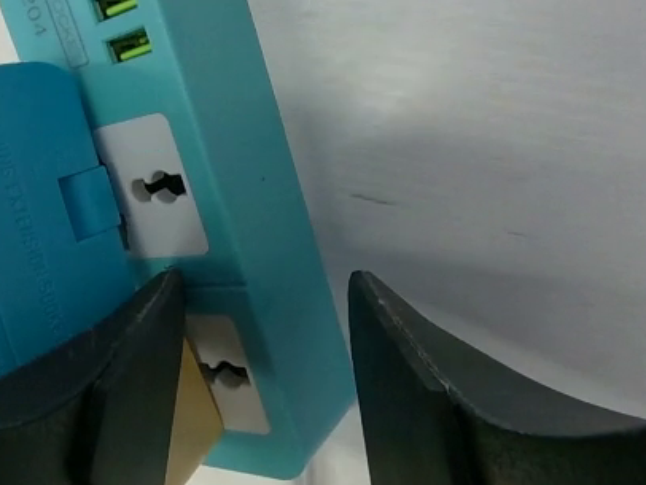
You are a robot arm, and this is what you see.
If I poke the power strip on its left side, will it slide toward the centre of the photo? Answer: yes
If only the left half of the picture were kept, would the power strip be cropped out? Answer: no
